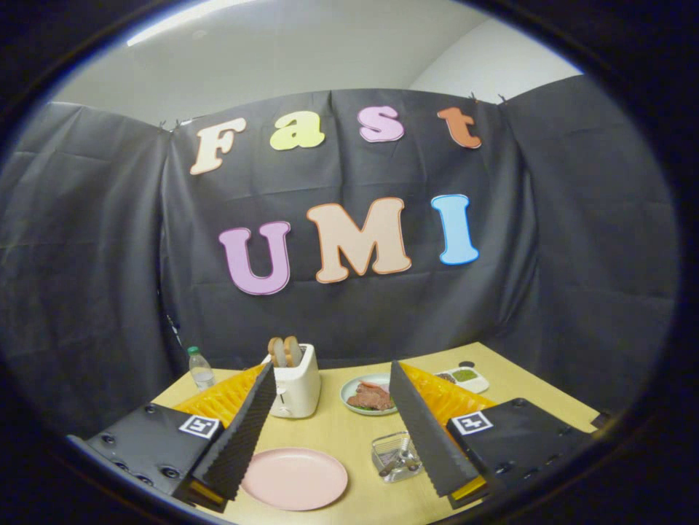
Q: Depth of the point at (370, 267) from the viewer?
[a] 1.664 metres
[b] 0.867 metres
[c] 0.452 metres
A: b
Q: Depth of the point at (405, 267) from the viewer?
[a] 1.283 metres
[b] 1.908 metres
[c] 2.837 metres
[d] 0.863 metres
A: d
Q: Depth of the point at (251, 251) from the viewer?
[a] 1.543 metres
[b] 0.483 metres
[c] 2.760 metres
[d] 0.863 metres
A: d
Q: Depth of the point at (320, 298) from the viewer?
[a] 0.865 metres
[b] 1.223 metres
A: a
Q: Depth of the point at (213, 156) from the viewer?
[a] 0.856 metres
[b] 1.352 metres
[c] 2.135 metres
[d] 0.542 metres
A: a
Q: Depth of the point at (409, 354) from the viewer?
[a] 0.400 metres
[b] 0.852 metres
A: b
